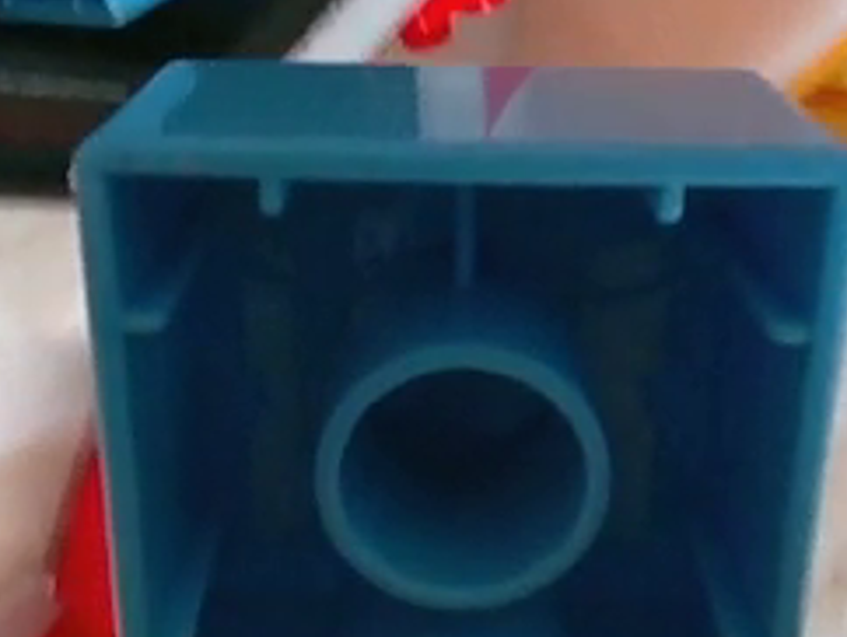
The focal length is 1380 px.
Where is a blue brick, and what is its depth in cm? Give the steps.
Location: (474, 348)
Endpoints: (124, 624), (799, 624)
Size in pixels = 799 - 124 = 675 px
Physical size ≈ 3.1 cm
Depth = focal length * physical size / size in pixels = 1380 * 3.1 / 675 = 6.3 cm
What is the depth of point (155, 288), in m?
0.062
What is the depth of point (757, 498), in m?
0.065
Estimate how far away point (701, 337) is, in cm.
7.3
